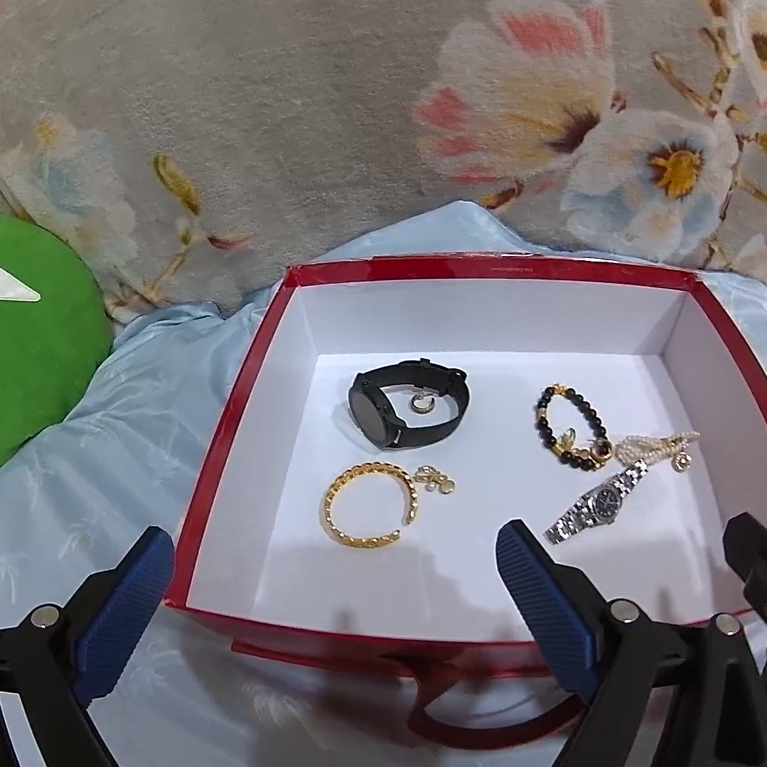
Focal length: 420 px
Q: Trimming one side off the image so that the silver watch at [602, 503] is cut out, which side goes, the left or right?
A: right
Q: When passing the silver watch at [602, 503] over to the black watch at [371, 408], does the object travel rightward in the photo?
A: no
